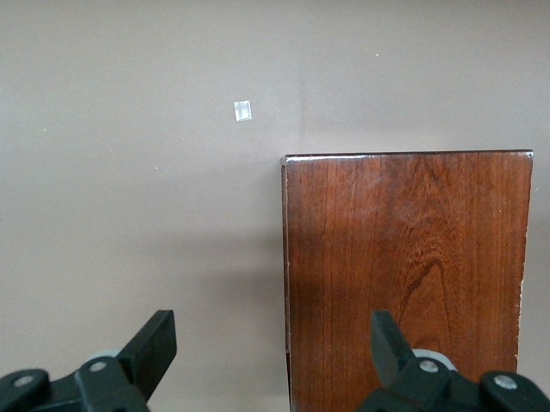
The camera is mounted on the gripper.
How far is the spot at (143,359) from me, looking through this camera?
A) 23.7cm
B) 12.3cm
B)
Tell me how far it is between the spot at (279,149) and the spot at (134,379).
A) 94.7cm
B) 45.4cm
C) 21.8cm
B)
Which has the lower depth value, the spot at (397,174) or the spot at (169,318)?
A) the spot at (169,318)
B) the spot at (397,174)
A)
What's the distance to the spot at (279,149) from the camera position?
A) 145.8cm
B) 54.2cm
C) 239.2cm
D) 88.9cm
B)
what depth is the spot at (134,379) at
A) 11.8cm
B) 16.7cm
A)
